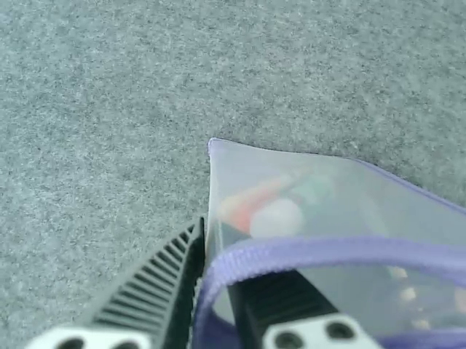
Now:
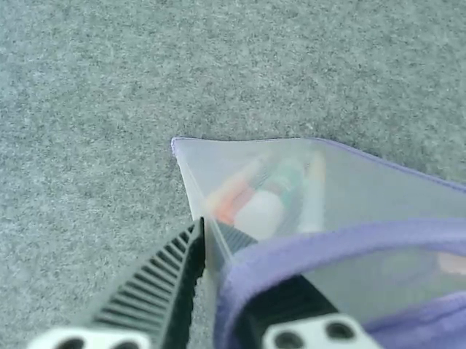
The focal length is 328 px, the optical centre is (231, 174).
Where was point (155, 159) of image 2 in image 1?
[196, 153]
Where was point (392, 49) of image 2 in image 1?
[449, 81]
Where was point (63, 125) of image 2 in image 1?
[113, 105]
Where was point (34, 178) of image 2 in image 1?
[77, 152]
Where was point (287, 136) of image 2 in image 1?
[329, 151]
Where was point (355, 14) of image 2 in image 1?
[416, 40]
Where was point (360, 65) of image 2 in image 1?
[413, 92]
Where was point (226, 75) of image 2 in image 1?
[277, 82]
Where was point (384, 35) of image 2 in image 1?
[442, 66]
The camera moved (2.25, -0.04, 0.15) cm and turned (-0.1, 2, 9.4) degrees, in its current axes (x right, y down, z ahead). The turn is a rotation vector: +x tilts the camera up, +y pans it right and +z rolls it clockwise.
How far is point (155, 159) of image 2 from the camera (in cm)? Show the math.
In image 1: (196, 153)
Lens distortion: small
With the camera's turn undone = (196, 153) rotated by (0.1, -2, -9.4) degrees = (181, 159)
Disparity in x = 181 - 155 = 26 px
Pixels from centre = 181 - 231 = -50 px
Depth = (focal length · move right - pixels from centre · move ahead) / disparity = (328 · 2.25 - (-50) · 0.15) / 26 = (738 - (-7.5)) / 26 = 745.5 / 26 = 28.7 cm
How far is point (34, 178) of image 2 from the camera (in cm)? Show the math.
In image 1: (77, 152)
Lens distortion: small
With the camera's turn undone = (77, 152) rotated by (0.1, -2, -9.4) degrees = (61, 178)
Disparity in x = 61 - 34 = 27 px
Pixels from centre = 61 - 231 = -170 px
Depth = (focal length · move right - pixels from centre · move ahead) / disparity = (328 · 2.25 - (-170) · 0.15) / 27 = (738 - (-25.5)) / 27 = 763.5 / 27 = 28.3 cm
